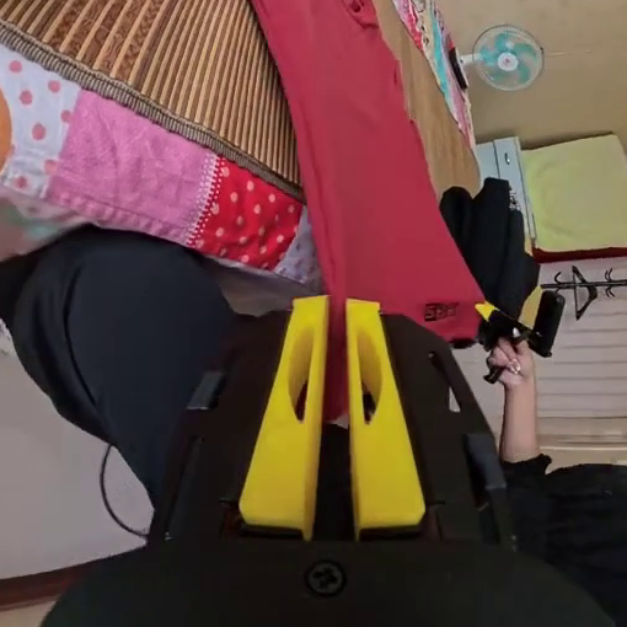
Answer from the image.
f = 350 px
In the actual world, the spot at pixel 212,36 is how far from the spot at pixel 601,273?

Around 129.0 in

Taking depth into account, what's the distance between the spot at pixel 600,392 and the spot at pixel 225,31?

Around 133.8 in

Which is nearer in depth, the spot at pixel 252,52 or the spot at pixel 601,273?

The spot at pixel 252,52

